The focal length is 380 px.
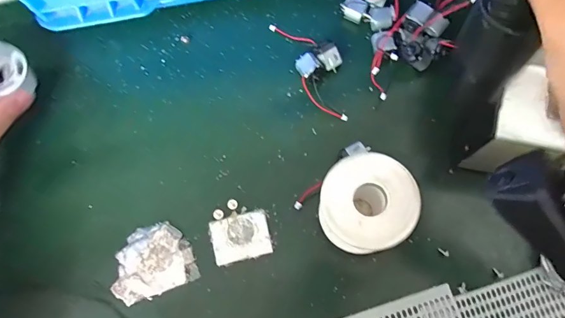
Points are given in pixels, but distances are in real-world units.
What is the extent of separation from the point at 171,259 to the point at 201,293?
3.7cm

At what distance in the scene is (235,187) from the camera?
12.63 inches

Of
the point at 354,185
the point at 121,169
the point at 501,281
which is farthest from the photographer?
the point at 121,169

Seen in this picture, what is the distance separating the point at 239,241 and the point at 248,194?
0.130ft

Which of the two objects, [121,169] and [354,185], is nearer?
[354,185]

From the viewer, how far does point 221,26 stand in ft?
1.189

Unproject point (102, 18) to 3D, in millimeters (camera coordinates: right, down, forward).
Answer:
(-159, -124, 341)

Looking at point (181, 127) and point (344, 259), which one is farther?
point (181, 127)

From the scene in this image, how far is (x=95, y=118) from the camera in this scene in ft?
1.143

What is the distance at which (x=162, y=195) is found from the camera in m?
0.326

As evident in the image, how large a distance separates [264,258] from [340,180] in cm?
10.0

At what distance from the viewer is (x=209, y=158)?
0.329m

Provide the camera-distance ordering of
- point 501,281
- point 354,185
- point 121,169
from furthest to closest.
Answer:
point 121,169 → point 501,281 → point 354,185

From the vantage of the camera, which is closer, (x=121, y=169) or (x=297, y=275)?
(x=297, y=275)

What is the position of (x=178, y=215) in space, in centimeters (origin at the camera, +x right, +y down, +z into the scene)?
(-8.8, 4.8, 31.9)

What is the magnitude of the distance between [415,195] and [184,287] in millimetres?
193

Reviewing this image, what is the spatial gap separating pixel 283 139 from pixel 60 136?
20.1 cm

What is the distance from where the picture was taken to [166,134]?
1.111 ft

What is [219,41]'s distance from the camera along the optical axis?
359 mm

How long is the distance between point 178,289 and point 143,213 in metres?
0.070

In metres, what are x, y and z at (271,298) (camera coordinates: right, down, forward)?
(-0.008, 0.110, 0.296)

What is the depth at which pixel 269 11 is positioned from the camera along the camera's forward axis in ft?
1.171

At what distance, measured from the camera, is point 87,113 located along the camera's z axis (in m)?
0.351
